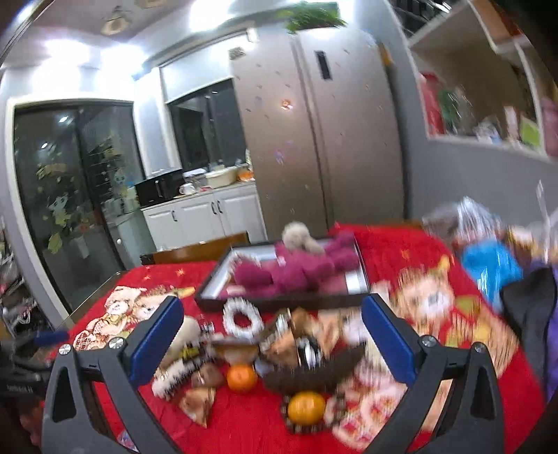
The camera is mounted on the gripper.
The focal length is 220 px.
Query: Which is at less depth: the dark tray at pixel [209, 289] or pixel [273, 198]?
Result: the dark tray at pixel [209, 289]
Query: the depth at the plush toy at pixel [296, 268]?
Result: ~346 millimeters
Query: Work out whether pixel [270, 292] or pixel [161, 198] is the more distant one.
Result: pixel [161, 198]
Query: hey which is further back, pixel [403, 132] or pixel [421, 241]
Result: pixel [403, 132]
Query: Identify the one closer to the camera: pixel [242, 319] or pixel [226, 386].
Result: pixel [226, 386]
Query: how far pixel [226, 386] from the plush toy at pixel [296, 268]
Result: ~212 millimeters
